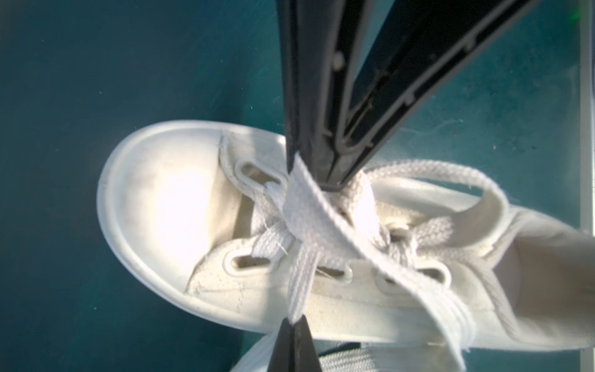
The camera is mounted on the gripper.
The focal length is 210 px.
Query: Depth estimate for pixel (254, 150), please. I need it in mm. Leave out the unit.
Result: 98
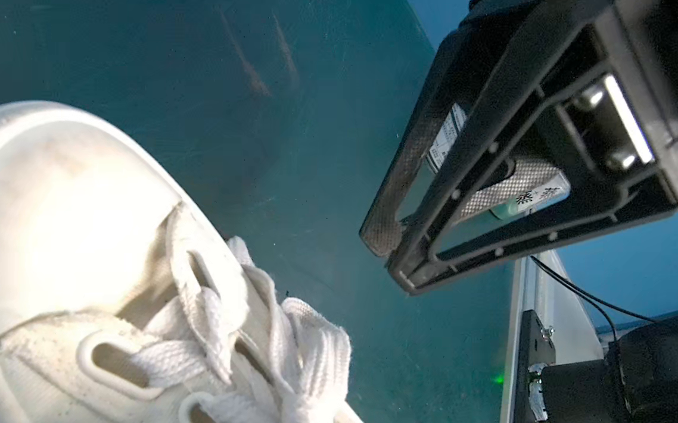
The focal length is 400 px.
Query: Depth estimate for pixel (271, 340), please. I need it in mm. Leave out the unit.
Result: 121
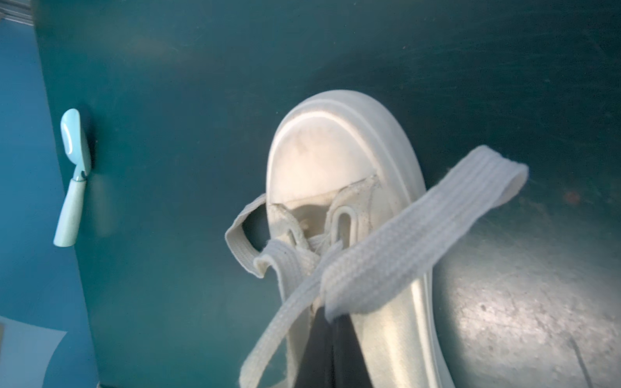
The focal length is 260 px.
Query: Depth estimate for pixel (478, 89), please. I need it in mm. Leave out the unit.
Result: 127
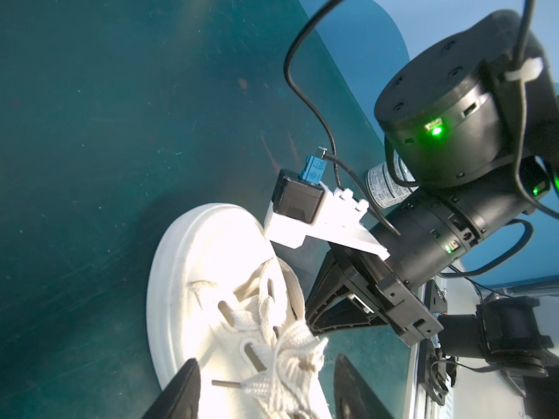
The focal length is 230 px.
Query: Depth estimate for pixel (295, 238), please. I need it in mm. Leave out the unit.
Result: 170
